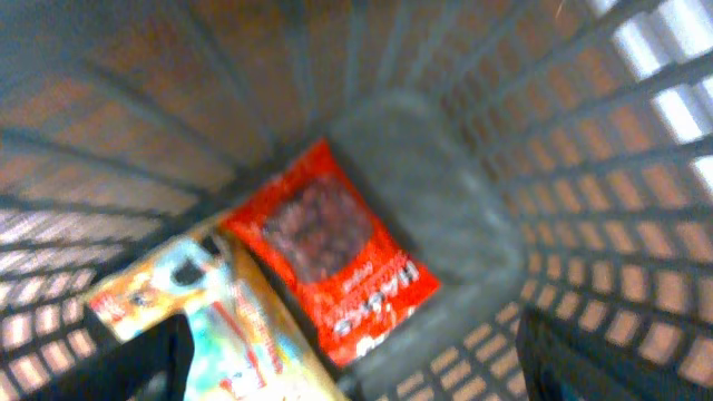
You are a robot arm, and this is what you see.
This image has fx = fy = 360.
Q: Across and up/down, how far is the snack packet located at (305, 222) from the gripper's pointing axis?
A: left 43mm, down 77mm
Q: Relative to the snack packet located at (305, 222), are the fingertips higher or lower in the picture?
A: lower
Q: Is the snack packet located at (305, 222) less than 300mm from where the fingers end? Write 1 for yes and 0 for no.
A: 1
